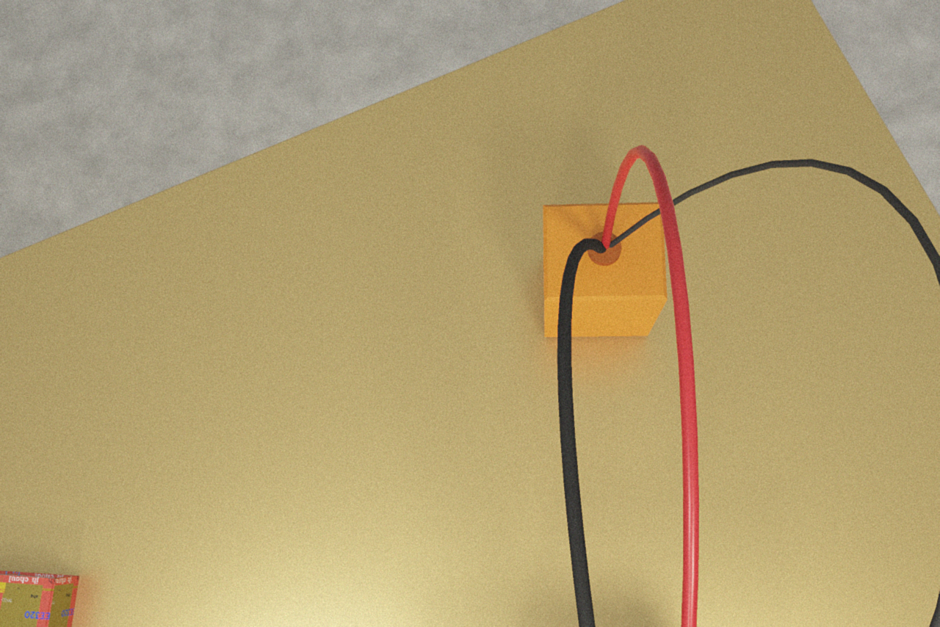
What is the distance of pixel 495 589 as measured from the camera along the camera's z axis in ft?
1.691

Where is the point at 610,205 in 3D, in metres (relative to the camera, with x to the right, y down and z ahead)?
(0.068, -0.052, 0.414)

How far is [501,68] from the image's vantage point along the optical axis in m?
0.598

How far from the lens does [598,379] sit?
54.0cm

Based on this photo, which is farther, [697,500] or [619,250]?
[619,250]

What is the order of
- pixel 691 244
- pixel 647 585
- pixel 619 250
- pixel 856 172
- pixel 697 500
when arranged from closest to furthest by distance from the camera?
pixel 697 500
pixel 856 172
pixel 619 250
pixel 647 585
pixel 691 244

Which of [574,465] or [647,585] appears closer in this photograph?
[574,465]

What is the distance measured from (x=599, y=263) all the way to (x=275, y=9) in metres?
1.385

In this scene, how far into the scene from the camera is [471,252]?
0.568m

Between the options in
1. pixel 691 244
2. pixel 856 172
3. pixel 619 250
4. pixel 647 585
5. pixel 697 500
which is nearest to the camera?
pixel 697 500

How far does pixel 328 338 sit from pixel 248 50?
122.9 centimetres

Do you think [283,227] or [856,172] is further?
[283,227]

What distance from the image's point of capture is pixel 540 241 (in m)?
0.565

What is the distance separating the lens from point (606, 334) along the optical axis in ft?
1.768

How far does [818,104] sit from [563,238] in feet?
0.766

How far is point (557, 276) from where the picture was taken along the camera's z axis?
460 millimetres

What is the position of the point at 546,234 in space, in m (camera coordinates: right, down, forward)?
(0.042, -0.043, 0.467)

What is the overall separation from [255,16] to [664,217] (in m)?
1.548

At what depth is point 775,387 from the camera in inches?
20.85

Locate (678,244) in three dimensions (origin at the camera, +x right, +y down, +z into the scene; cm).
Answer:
(6.5, -2.1, 26.6)

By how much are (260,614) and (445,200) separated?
290mm

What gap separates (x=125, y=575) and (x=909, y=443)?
490 mm

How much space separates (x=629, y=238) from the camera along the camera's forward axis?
1.516ft
